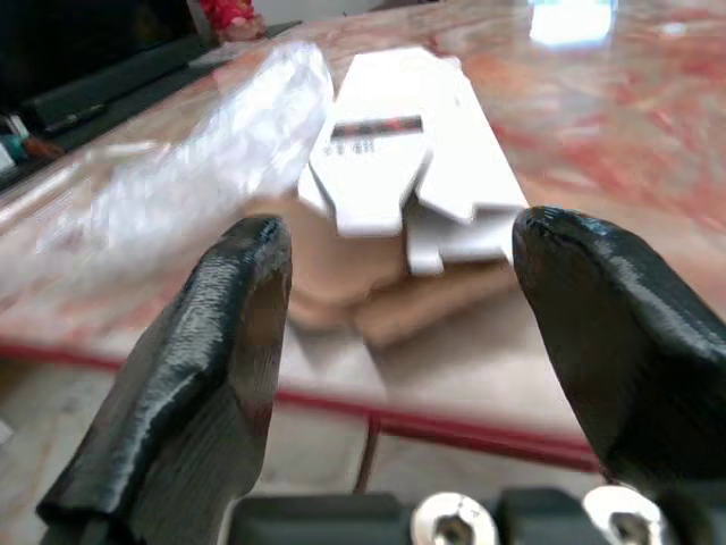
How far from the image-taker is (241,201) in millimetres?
258

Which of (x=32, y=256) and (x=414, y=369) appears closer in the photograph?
(x=414, y=369)

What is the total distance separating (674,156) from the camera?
26.6 cm

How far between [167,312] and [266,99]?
22.0cm

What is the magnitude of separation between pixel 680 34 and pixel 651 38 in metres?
0.023

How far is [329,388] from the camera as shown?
0.179m

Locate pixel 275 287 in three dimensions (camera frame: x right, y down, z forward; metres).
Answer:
(-0.015, 0.004, 0.082)

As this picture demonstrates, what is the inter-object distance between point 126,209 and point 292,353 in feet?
0.455

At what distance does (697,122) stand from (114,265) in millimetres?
367

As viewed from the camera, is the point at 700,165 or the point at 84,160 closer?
the point at 700,165

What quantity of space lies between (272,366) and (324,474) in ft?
2.979

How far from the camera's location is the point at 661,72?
37.5 centimetres

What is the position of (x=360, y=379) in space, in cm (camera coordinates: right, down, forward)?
(0.0, 4.4, 17.9)

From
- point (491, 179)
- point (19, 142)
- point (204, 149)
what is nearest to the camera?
point (491, 179)

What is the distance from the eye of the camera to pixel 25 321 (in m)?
0.252

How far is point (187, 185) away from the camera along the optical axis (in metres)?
0.257

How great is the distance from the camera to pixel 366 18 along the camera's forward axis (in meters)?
0.838

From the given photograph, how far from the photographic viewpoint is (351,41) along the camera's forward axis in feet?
2.302

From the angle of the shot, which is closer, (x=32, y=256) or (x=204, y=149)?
(x=204, y=149)

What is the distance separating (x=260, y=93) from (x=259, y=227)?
0.648ft

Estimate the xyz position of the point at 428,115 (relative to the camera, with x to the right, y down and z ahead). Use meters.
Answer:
(0.037, -0.081, 0.248)

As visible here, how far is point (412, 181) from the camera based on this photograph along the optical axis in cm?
20.2

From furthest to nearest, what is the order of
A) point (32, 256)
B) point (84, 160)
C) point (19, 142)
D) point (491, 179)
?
point (19, 142), point (84, 160), point (32, 256), point (491, 179)
